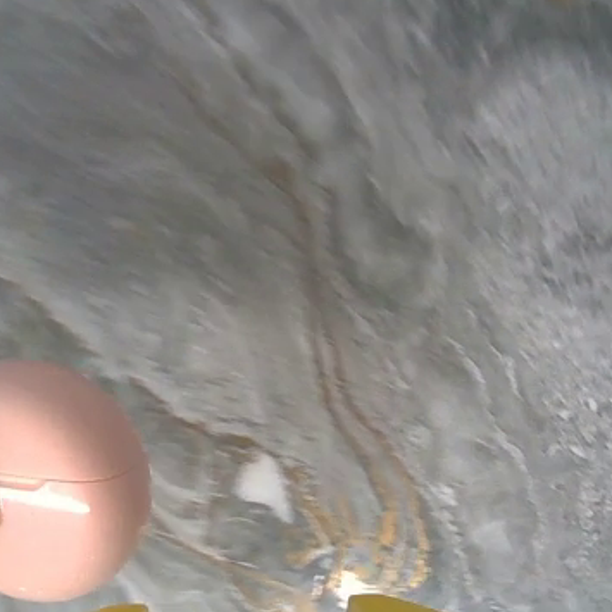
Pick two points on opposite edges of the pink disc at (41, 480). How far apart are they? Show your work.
Physical size ≈ 4.7 cm
Edges: (0, 362), (81, 593)
Size in the image = √((81 - 0)² + (593 - 362)²) = 245 px
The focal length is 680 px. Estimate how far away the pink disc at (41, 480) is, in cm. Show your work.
Depth = focal length × physical size / size in the image = 680 × 4.7 / 245 = 13.0 cm
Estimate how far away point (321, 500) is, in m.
0.190
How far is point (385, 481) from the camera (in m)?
0.176
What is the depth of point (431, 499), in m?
0.168
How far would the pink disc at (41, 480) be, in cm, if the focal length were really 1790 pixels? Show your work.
Depth = focal length × physical size / size in the image = 1790 × 4.7 / 245 = 34.3 cm
